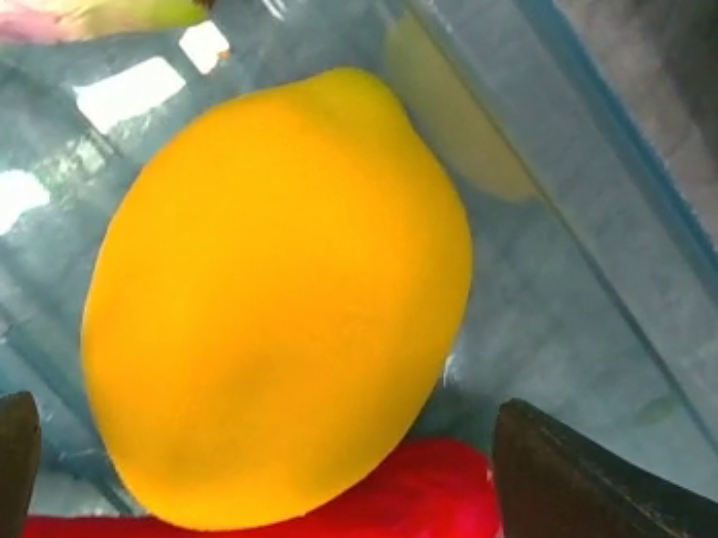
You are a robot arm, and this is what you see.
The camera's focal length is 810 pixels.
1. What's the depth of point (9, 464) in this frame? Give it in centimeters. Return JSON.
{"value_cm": 13}
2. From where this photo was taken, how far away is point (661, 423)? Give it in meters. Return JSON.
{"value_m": 0.20}
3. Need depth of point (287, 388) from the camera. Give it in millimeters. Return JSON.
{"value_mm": 139}
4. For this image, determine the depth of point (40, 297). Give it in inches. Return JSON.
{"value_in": 8}
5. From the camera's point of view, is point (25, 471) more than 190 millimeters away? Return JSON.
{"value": false}
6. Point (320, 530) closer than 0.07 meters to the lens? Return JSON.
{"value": false}
